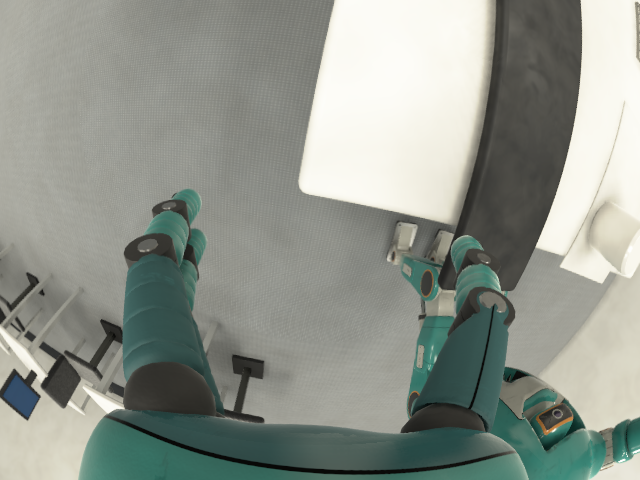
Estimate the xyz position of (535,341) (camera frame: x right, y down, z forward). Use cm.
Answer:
(182.6, 86.0, 156.6)

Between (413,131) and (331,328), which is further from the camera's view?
(331,328)

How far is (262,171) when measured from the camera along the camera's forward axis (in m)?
0.986

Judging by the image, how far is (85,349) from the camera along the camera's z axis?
1885 mm

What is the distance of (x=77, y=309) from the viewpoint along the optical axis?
60.28 inches

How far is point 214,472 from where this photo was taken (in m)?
0.021

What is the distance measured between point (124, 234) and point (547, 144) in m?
1.616

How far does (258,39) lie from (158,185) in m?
0.752

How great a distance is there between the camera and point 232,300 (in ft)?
4.354

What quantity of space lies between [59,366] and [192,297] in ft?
7.165

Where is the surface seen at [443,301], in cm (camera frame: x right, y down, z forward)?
(34.8, 17.3, 66.6)

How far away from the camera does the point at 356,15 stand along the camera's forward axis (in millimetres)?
170

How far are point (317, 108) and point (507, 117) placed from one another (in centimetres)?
18.4

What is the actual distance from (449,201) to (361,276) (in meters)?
0.994

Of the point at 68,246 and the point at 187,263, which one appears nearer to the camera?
the point at 187,263

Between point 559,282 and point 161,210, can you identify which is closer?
point 161,210

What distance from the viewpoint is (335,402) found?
1.891m

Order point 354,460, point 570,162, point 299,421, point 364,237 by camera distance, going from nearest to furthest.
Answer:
1. point 354,460
2. point 570,162
3. point 364,237
4. point 299,421

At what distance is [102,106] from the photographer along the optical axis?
2.649ft

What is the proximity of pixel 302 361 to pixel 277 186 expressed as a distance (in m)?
1.156

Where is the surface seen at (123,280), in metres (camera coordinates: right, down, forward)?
(-1.235, 0.255, 1.308)

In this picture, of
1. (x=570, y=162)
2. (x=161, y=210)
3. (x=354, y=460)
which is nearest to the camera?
(x=354, y=460)

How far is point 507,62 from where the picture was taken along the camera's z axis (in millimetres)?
159
